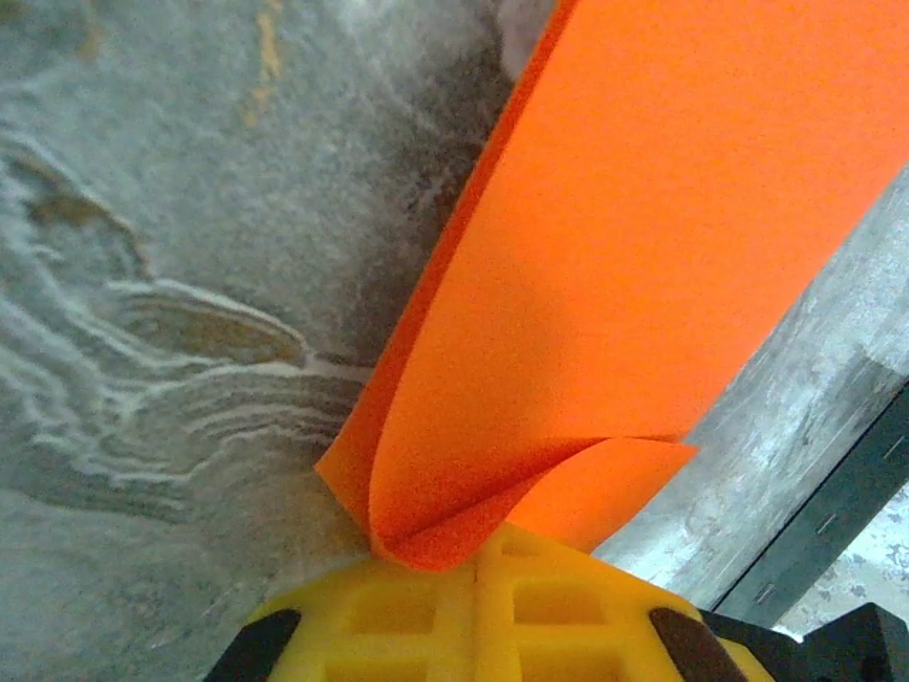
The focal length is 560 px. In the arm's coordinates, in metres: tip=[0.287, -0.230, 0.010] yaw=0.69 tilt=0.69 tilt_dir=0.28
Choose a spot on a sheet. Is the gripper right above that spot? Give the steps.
Sheet: at (639, 256)
Spot straight below the gripper: (464, 545)
Error right in the picture ≈ 0.030 m
Error up in the picture ≈ 0.047 m
Picture right, in the arm's axes = (cos(yaw), sin(yaw)) = (cos(0.69), sin(0.69)) = (0.771, 0.637)
Picture up, in the arm's axes = (-sin(yaw), cos(yaw)) = (-0.637, 0.771)
Move = error right × picture right + error up × picture up = 0.030 × (0.771, 0.637) + 0.047 × (-0.637, 0.771) = (-0.007, 0.055) m
New position = tip + move = (0.287, -0.230) + (-0.007, 0.055) = (0.280, -0.175) m
Length of the move = √((-0.007)² + 0.055²) = 0.055 m
Lined up (within 0.02 m)? 0.055 ≥ 0.02, so no
